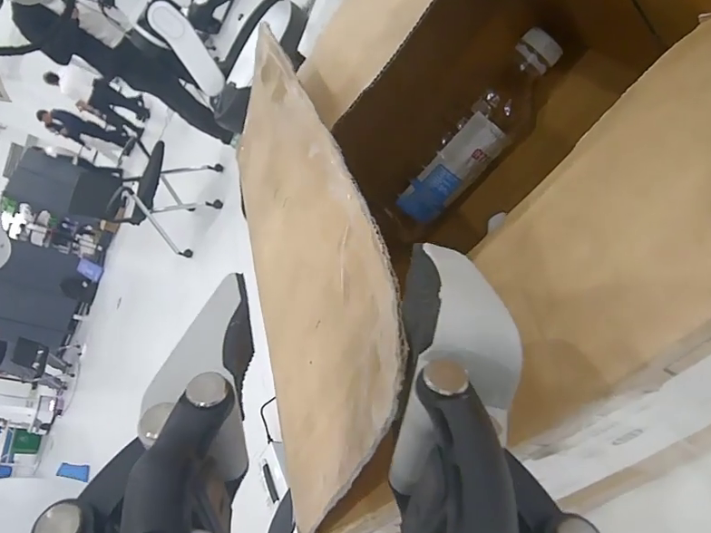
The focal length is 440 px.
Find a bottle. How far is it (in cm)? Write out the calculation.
Location: (503, 112)
Opposite edges: (419, 223), (557, 44)
Apparent size = √((557 − 419)² + (223 − 44)²) = 226 px
Physical size ≈ 15.1 cm
Distance from the camera = focal length × physical size ÷ apparent size = 440 × 15.1 ÷ 226 = 29.4 cm
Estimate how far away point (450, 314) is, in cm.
9.4
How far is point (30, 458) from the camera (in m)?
3.71
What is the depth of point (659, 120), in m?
0.13
